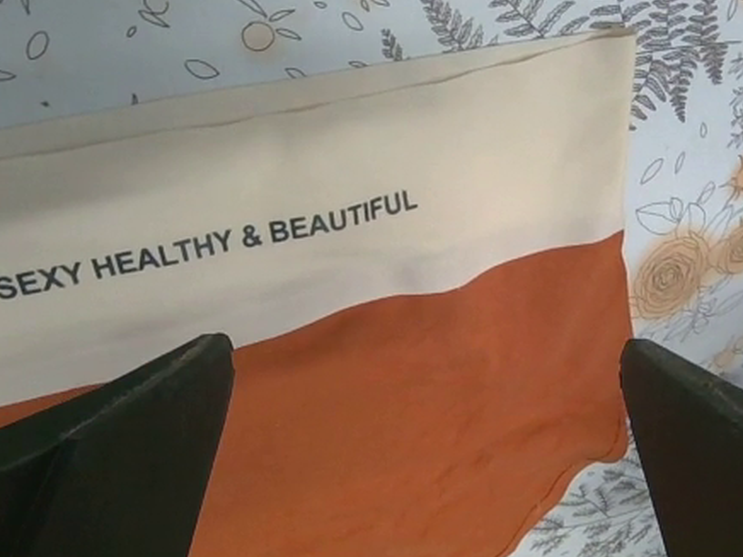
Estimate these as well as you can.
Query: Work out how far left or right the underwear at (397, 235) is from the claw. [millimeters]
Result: 10 mm left
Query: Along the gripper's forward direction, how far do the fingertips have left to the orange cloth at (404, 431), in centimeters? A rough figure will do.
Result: around 4 cm
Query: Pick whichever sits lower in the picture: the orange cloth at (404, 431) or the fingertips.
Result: the orange cloth at (404, 431)
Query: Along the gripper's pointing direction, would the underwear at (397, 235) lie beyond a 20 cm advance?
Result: no
